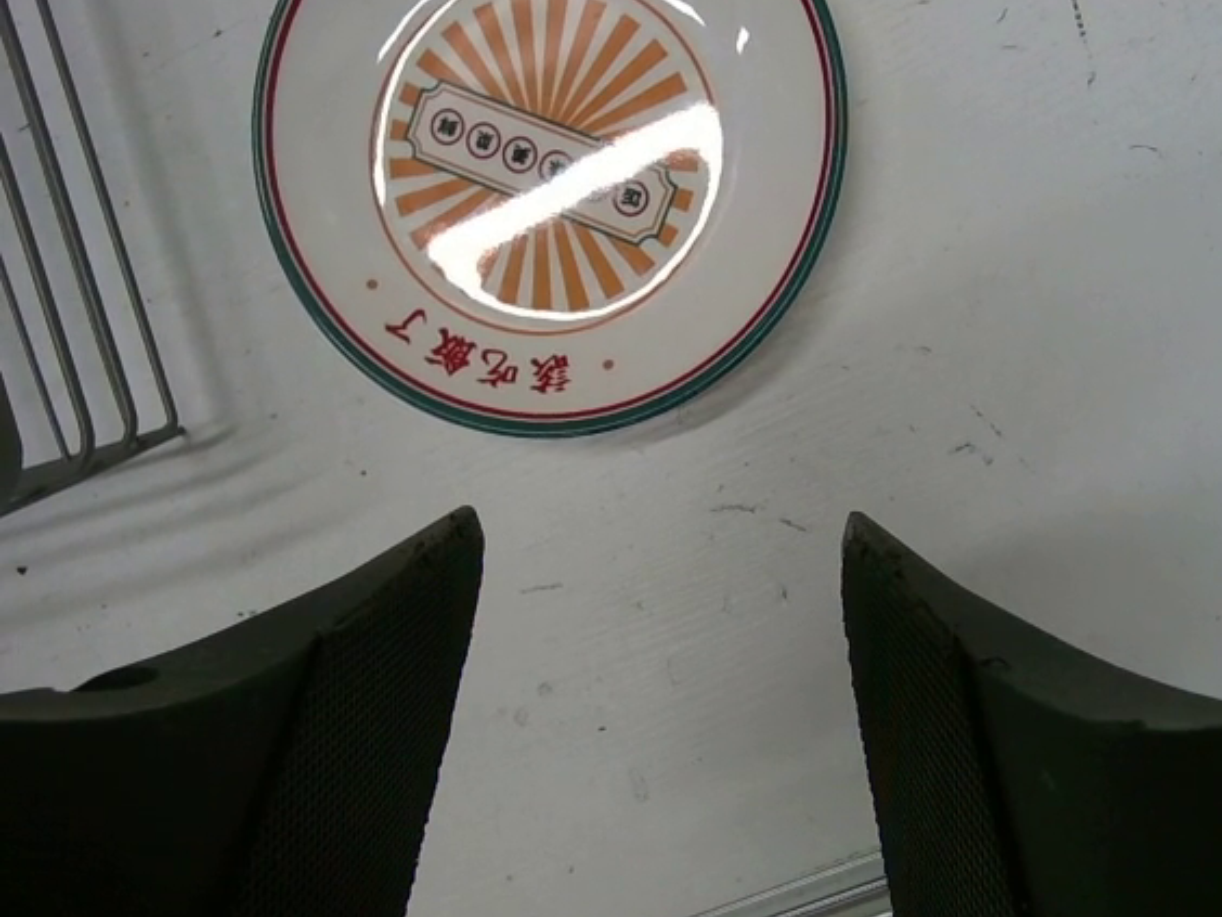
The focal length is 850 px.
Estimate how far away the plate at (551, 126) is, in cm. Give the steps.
Real size ≈ 19.7 cm
Opposite edges: (256, 170), (841, 170)
Apparent size = 841 - 256 = 585 px
Depth = focal length × real size / apparent size = 850 × 19.7 / 585 = 28.6 cm
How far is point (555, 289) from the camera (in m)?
0.30
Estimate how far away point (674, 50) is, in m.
0.28
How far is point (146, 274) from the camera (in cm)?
32.7
